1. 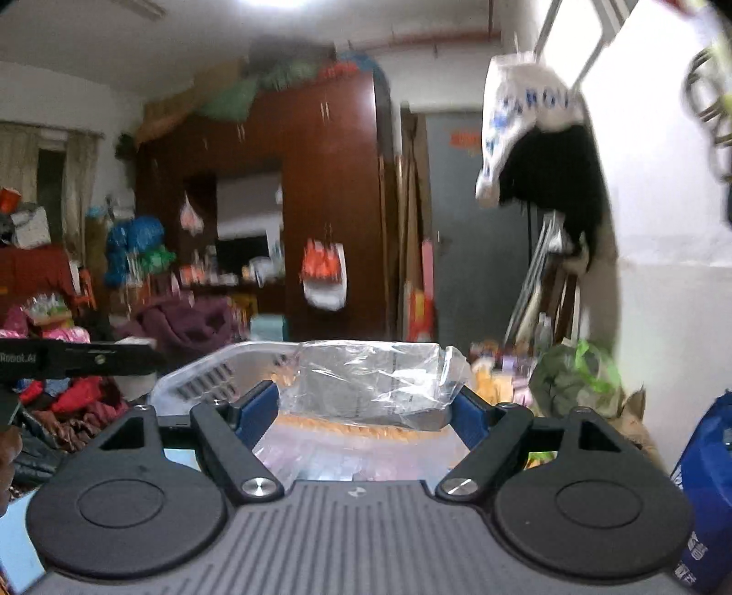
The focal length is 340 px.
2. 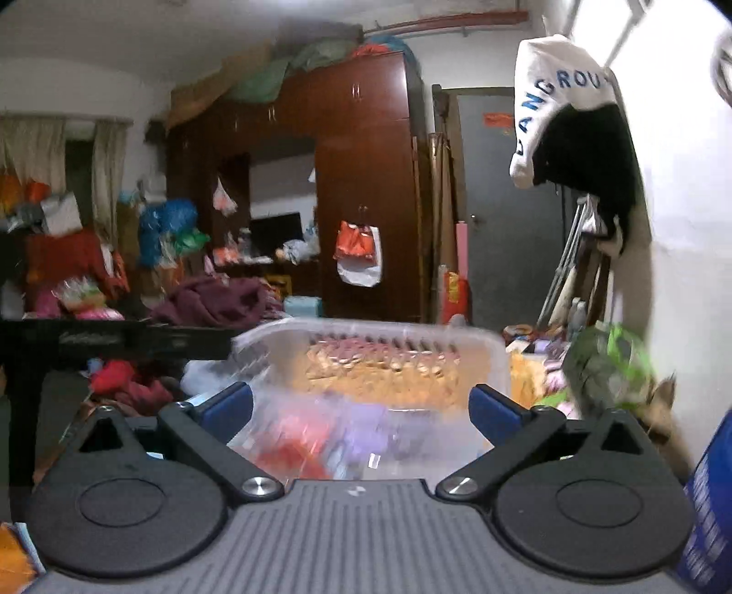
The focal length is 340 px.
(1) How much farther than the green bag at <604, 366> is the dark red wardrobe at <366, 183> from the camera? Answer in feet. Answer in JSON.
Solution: {"value_ft": 5.3}
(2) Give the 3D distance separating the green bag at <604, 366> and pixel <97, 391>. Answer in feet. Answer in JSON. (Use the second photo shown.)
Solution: {"value_ft": 5.0}
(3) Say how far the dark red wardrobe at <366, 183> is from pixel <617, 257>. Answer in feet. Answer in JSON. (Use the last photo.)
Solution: {"value_ft": 5.8}
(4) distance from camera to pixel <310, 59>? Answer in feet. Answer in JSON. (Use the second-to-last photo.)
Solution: {"value_ft": 7.7}
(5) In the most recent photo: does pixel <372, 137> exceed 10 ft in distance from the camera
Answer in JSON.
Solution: {"value": false}
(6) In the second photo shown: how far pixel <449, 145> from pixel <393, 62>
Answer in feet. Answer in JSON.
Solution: {"value_ft": 2.7}
